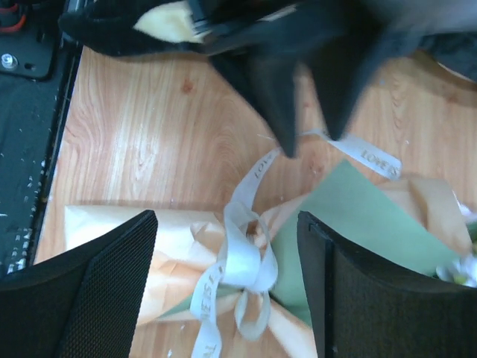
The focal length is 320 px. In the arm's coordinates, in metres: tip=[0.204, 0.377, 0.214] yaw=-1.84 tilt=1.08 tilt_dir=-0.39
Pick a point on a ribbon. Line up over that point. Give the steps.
Ribbon: pixel (243, 262)
Spot straight below the gripper: (196, 229)
Gap right in the image ~ 0.030 m
Gap up in the image ~ -0.025 m
Image right, in the arm's axes = (cos(yaw), sin(yaw)) = (cos(-1.84), sin(-1.84)) = (-0.266, -0.964)
Image up, in the arm's axes = (-sin(yaw), cos(yaw)) = (0.964, -0.266)
Move = gap right * image right + gap up * image up = 0.030 * (-0.266, -0.964) + (-0.025) * (0.964, -0.266) = (-0.032, -0.022) m
Goal = tip + move = (0.204, 0.377) + (-0.032, -0.022) = (0.172, 0.355) m
Length of the move = sqrt((-0.032)**2 + (-0.022)**2) = 0.039 m
Lined up already (within 0.02 m)? 0.039 >= 0.02, so no
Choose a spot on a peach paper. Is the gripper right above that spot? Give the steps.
Peach paper: pixel (98, 222)
Spot straight below the gripper: (196, 229)
Gap right in the image ~ -0.084 m
Gap up in the image ~ 0.005 m
Image right, in the arm's axes = (cos(yaw), sin(yaw)) = (cos(-1.84), sin(-1.84)) = (-0.266, -0.964)
Image up, in the arm's axes = (-sin(yaw), cos(yaw)) = (0.964, -0.266)
Move = gap right * image right + gap up * image up = -0.084 * (-0.266, -0.964) + 0.005 * (0.964, -0.266) = (0.027, 0.080) m
Goal = tip + move = (0.204, 0.377) + (0.027, 0.080) = (0.231, 0.457) m
Length of the move = sqrt(0.027**2 + 0.080**2) = 0.084 m
Lined up (within 0.02 m)? 0.084 >= 0.02, so no
